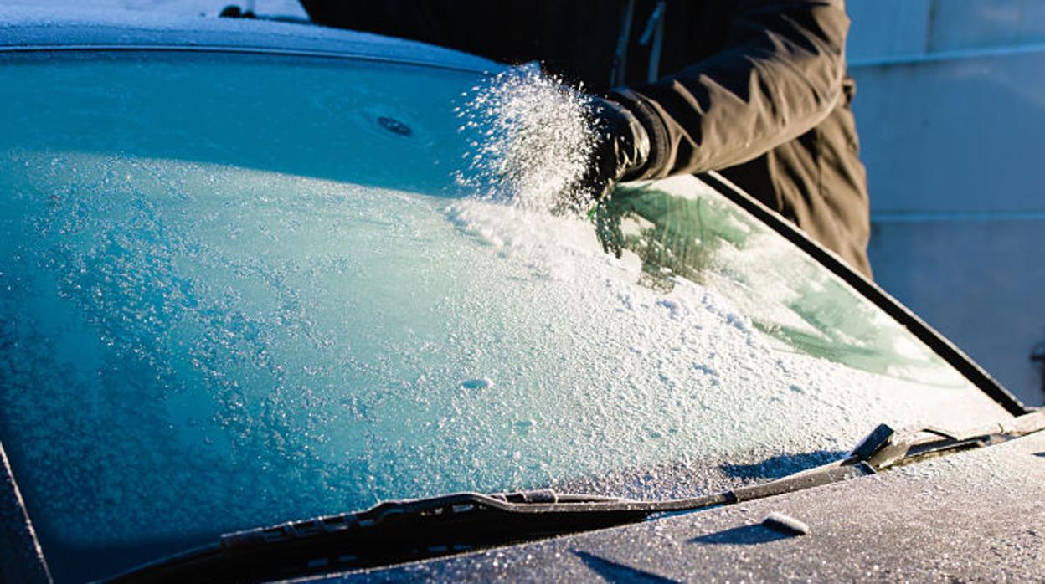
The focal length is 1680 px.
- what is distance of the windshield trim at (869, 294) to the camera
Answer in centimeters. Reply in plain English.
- In camera coordinates, the windshield trim at (869, 294) has a depth of 220.3 centimeters.
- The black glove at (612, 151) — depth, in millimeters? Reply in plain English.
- The range from the camera to the black glove at (612, 151) is 2040 millimeters.
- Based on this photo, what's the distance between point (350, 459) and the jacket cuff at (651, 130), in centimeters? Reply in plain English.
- The distance separating point (350, 459) and the jacket cuff at (651, 130) is roughly 73.5 centimeters.
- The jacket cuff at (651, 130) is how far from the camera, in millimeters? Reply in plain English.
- The jacket cuff at (651, 130) has a depth from the camera of 2104 millimeters.
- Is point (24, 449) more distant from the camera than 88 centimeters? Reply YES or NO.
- YES.
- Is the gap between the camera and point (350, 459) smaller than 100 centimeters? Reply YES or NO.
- NO.
